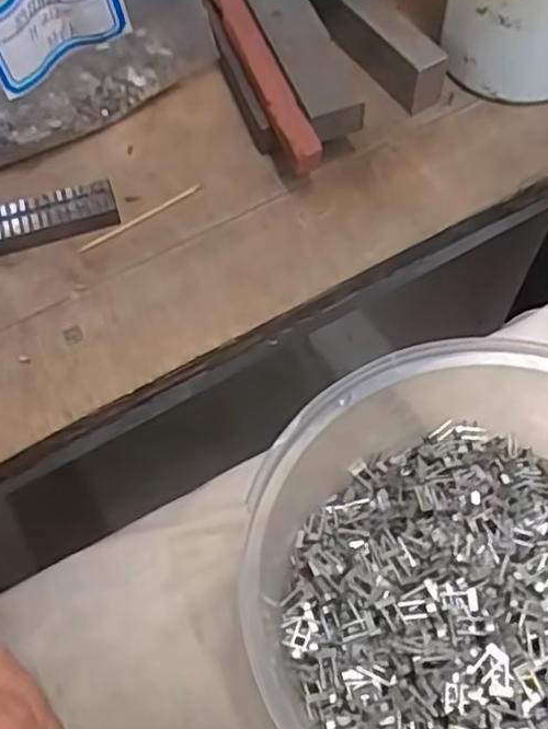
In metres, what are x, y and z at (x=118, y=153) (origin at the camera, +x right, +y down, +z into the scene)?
(-0.070, -0.094, 0.333)

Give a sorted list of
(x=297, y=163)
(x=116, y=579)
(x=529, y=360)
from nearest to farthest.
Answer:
(x=529, y=360) → (x=116, y=579) → (x=297, y=163)

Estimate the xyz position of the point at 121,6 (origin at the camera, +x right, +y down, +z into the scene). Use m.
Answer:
(-0.060, -0.140, 0.292)

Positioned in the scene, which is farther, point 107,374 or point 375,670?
point 107,374

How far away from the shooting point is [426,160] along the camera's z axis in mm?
323

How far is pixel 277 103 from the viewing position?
11.94 inches

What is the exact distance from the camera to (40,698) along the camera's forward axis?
0.746 ft

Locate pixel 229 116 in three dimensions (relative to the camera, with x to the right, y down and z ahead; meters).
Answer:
(-0.020, -0.113, 0.339)

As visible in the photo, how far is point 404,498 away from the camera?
23.6 cm

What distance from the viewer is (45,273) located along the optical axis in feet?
0.989

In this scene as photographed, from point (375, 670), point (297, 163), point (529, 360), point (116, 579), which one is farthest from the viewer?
point (297, 163)

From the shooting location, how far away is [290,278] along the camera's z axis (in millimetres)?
295

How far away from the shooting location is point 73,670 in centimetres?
25.2

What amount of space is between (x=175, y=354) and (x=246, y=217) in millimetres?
70

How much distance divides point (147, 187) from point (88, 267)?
4.5 centimetres

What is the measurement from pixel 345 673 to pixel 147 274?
17.2 centimetres

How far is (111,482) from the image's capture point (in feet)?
1.128

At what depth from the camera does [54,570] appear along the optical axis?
0.275m

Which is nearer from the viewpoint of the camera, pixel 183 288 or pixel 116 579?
pixel 116 579

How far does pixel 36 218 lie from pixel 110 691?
18.8 centimetres

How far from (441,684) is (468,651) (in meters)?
0.011

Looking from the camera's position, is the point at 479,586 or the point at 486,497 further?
the point at 486,497

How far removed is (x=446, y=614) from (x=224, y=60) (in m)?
0.261
